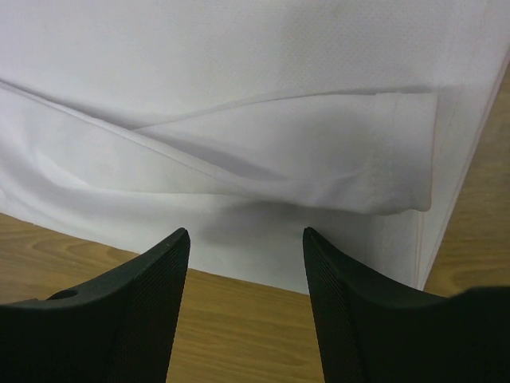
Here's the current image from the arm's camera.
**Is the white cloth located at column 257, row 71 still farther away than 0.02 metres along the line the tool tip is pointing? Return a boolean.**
true

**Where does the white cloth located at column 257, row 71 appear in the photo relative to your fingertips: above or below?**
above

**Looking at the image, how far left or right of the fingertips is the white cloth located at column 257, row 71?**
right by 0.007 metres

